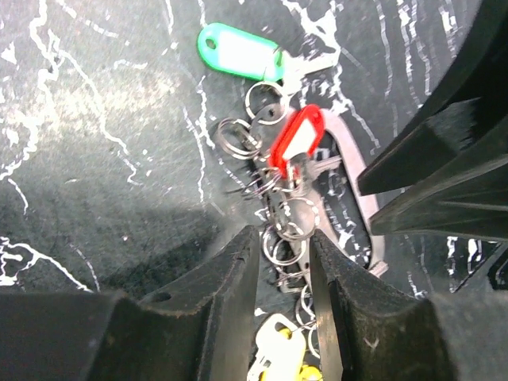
[request] What sideways direction in this view does the green tag located at 239,53 need to be moved for it to be in line with the gripper?
[reply] right
[request] Toward the red tag located at 298,140, does the green tag located at 239,53 need to move up or down in the image?
[reply] down
